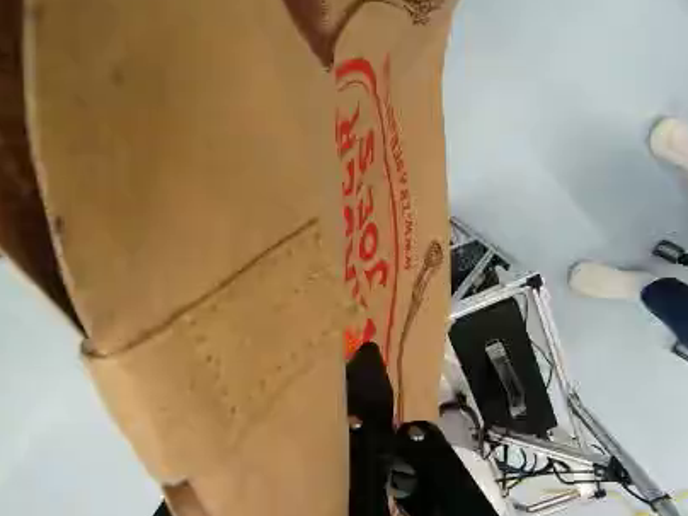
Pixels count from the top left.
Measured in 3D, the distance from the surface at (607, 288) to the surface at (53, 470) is 1.99 m.
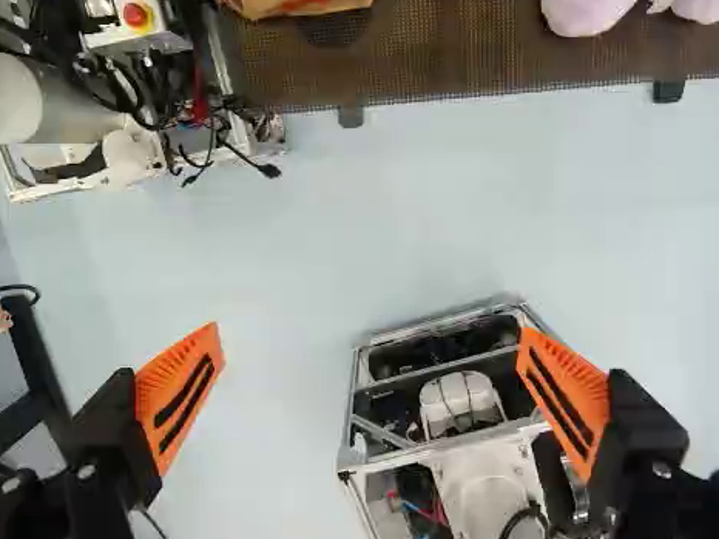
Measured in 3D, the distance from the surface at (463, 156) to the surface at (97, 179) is 0.87 m.
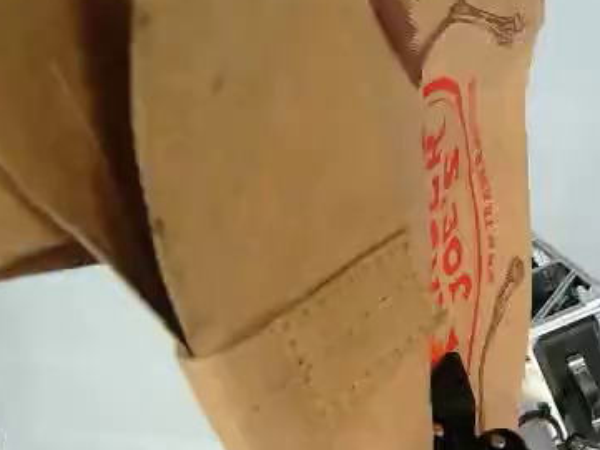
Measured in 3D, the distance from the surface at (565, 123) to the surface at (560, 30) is 0.24 m.
